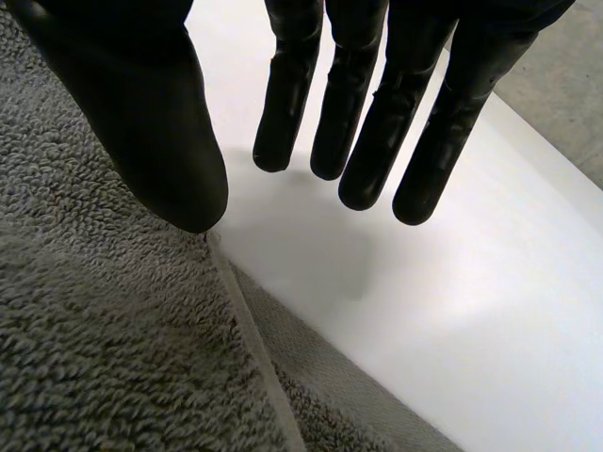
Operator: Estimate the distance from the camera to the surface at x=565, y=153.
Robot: About 51.7 centimetres from the camera.
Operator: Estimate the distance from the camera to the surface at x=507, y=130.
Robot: About 50.9 centimetres from the camera.
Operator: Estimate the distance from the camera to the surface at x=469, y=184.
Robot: About 38.3 centimetres from the camera.
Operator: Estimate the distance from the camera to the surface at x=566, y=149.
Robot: About 51.6 centimetres from the camera.
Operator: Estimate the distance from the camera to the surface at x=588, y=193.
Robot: About 46.9 centimetres from the camera.
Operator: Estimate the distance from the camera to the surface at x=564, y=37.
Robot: About 51.2 centimetres from the camera.
